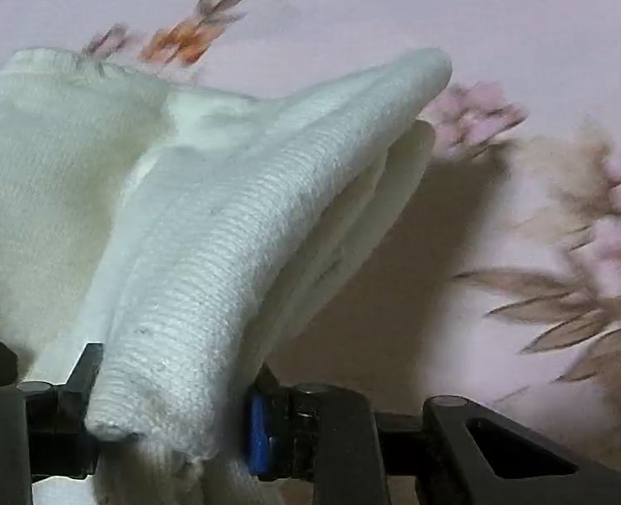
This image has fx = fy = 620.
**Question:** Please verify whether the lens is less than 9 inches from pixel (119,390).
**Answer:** Yes.

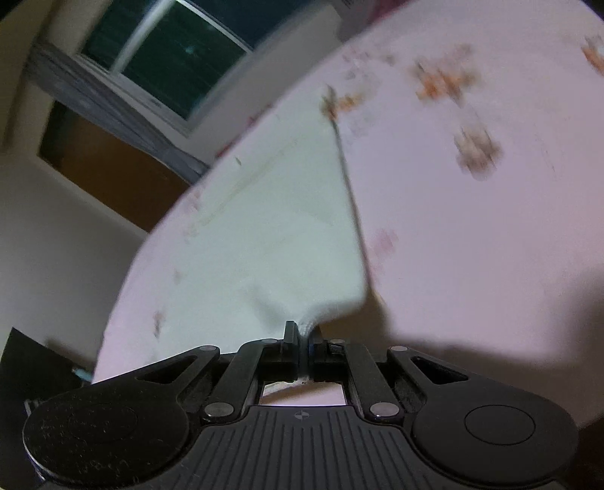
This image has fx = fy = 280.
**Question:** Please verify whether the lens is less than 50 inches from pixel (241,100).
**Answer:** No.

